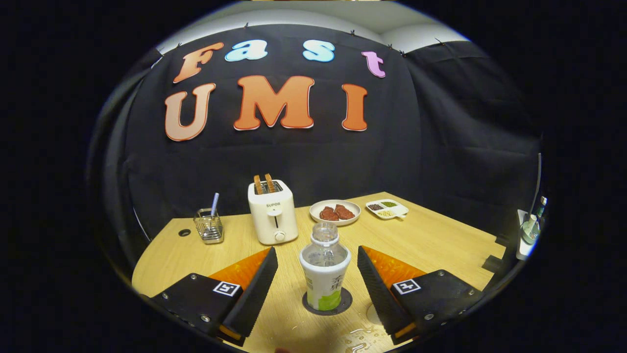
> Work out how far the small divided dish @ column 387, row 209 is from the camera's viewpoint. Answer in cm.
58.1cm
> What's the camera's distance to the white toaster @ column 272, row 213, in cm?
34.3cm
> What depth would a depth sensor at the camera report for pixel column 351, row 207, in cm?
61.0cm
> Need the farther of the wooden table @ column 431, row 240 and pixel column 180, row 163 from the camera.
Pixel column 180, row 163
> Along the viewing direction, how far away is pixel column 180, row 175, in cm?
49.3cm
> I'd like the distance from the camera to pixel column 343, row 199. Answer in cm.
79.0cm
> What is the depth value of pixel column 349, row 278, in cm?
27.2cm
> Which is closer: pixel column 388, row 293, pixel column 211, row 262?
Pixel column 388, row 293
